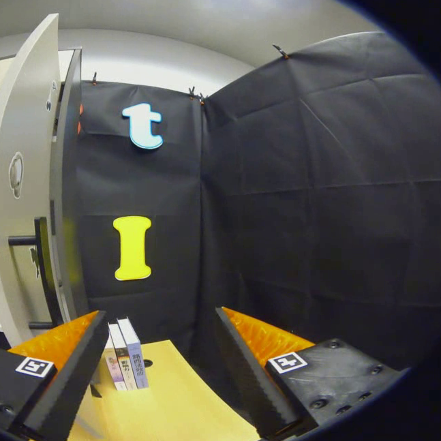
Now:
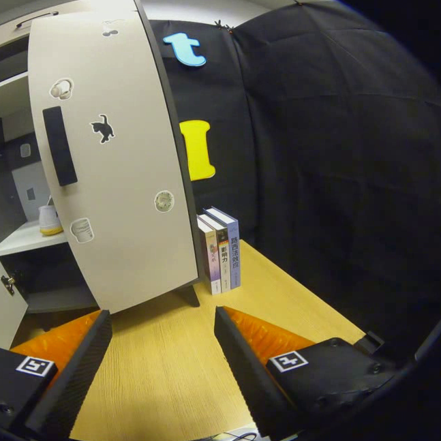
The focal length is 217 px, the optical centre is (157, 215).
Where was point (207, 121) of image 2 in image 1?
[149, 217]
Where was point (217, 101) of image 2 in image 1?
[165, 193]
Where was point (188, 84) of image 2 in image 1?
[137, 171]
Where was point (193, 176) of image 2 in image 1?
[123, 276]
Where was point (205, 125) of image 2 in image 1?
[145, 222]
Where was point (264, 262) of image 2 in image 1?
[180, 373]
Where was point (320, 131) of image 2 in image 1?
[272, 235]
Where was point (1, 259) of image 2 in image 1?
out of view
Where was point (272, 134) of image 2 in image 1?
[220, 233]
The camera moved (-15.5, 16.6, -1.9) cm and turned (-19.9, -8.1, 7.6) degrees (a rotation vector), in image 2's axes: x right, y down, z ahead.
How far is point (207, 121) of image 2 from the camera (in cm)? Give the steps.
Same point in image 1: (149, 217)
Lens distortion: too large to triangulate
Depth ≈ 85.4 cm
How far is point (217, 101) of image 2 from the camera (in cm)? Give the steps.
Same point in image 1: (165, 193)
Lens distortion: too large to triangulate
Depth ≈ 84.2 cm
